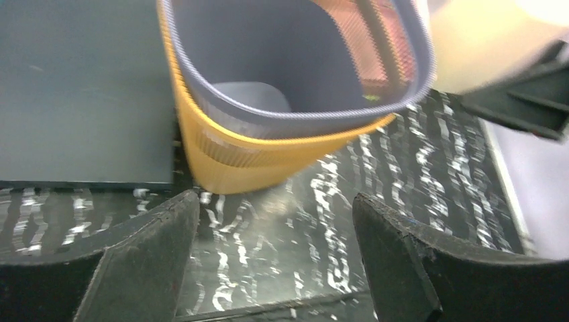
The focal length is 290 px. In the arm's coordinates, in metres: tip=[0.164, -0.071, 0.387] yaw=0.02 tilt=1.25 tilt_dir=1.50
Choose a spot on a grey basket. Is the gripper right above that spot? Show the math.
Grey basket: at (267, 65)
Where the gripper would land: (215, 250)
Error right in the picture ≈ 0.054 m
Error up in the picture ≈ 0.295 m
Picture right, in the arm's axes = (cos(yaw), sin(yaw)) = (cos(0.02), sin(0.02)) = (1.000, 0.020)
Picture up, in the arm's axes = (-sin(yaw), cos(yaw)) = (-0.020, 1.000)
Move = error right × picture right + error up × picture up = 0.054 × (1.000, 0.020) + 0.295 × (-0.020, 1.000) = (0.048, 0.296) m
Goal = tip + move = (0.164, -0.071) + (0.048, 0.296) = (0.212, 0.225) m
Length of the move = √(0.048² + 0.296²) = 0.300 m
Lined up (within 0.02 m)? 0.300 ≥ 0.02, so no
